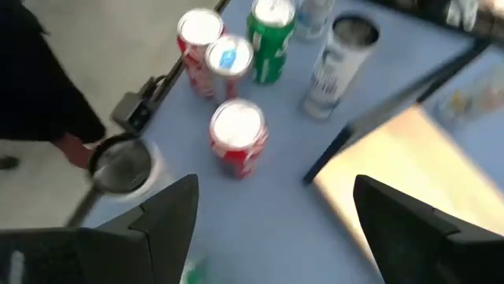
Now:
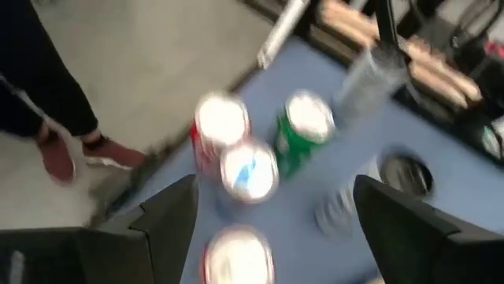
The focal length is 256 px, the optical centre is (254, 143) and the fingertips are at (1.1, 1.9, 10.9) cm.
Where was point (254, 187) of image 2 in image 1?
[236, 64]
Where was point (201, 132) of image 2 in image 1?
[185, 41]
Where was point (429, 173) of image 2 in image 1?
[371, 26]
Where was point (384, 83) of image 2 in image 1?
out of view
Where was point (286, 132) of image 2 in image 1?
[257, 30]
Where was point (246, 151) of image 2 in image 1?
[224, 40]
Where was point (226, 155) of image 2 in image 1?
[208, 50]
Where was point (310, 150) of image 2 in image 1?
[282, 43]
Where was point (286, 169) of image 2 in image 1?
[267, 69]
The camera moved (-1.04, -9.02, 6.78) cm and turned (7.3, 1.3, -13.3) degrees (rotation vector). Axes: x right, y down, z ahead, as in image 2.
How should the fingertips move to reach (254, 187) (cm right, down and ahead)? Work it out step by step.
Same point in image 1: (236, 64)
Lens distortion: small
With the camera's turn undone = (236, 64) rotated by (-7.3, -1.3, 13.3) degrees = (245, 96)
Disparity in y = 96 - 187 = -91 px
Pixels from centre = 96 - 143 = -47 px
Depth = (focal length × move down - pixels from centre × move ahead) / disparity = (256 × (-9.02) - (-47) × 6.78) / (-91) = (-2309.12 - (-318.66)) / (-91) = -1990.46 / (-91) = 21.9 cm
Right of the camera = (x - centre x) × depth / focal length = (254 - 254) × 21.9 / 256 = 0.0 cm
Down from the camera = (y - centre y) × depth / focal length = (187 - 143) × 21.9 / 256 = 3.8 cm
From the fingertips = (right, down, depth) - fingertips = (0.0, 3.8, 21.9) - (1.1, 1.9, 10.9) = (-1.1, 1.9, 11.0) cm
Would the fingertips close on that exact spot? no
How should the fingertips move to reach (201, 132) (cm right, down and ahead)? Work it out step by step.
Same point in image 1: (185, 41)
Lens distortion: small
With the camera's turn undone = (185, 41) rotated by (-7.3, -1.3, 13.3) degrees = (203, 63)
Disparity in y = 63 - 132 = -69 px
Pixels from centre = 63 - 143 = -80 px
Depth = (focal length × move down - pixels from centre × move ahead) / disparity = (256 × (-9.02) - (-80) × 6.78) / (-69) = (-2309.12 - (-542.4)) / (-69) = -1766.72 / (-69) = 25.6 cm
Right of the camera = (x - centre x) × depth / focal length = (201 - 254) × 25.6 / 256 = -5.3 cm
Down from the camera = (y - centre y) × depth / focal length = (132 - 143) × 25.6 / 256 = -1.1 cm
From the fingertips = (right, down, depth) - fingertips = (-5.3, -1.1, 25.6) - (1.1, 1.9, 10.9) = (-6.4, -3.0, 14.7) cm
Would the fingertips close on that exact spot? no
